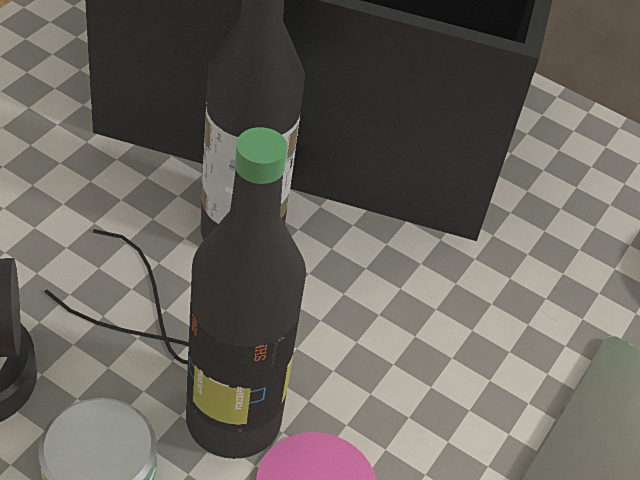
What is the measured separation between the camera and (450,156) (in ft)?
3.13

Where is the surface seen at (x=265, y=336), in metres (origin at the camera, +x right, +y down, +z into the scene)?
(-0.036, 0.064, 0.729)

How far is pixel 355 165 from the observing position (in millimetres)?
993

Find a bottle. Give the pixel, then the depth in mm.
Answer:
[244, 309], 705 mm

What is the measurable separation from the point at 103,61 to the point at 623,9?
76.3 cm

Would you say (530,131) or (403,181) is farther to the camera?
(530,131)

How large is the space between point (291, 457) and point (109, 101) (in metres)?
0.38

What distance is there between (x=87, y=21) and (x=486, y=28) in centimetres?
42.3

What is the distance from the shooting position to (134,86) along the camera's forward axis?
99.7cm

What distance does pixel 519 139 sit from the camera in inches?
44.08

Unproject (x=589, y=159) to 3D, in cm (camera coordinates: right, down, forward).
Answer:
(27.2, -8.1, 111.2)

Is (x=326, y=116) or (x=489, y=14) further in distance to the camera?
(x=489, y=14)

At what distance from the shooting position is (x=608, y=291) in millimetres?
1000

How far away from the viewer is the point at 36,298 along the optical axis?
3.029 ft

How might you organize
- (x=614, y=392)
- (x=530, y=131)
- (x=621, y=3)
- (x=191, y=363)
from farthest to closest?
(x=621, y=3)
(x=530, y=131)
(x=614, y=392)
(x=191, y=363)

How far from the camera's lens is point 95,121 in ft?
3.42

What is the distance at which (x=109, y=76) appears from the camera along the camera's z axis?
1.00 meters

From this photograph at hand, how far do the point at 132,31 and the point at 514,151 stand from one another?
40.1 centimetres
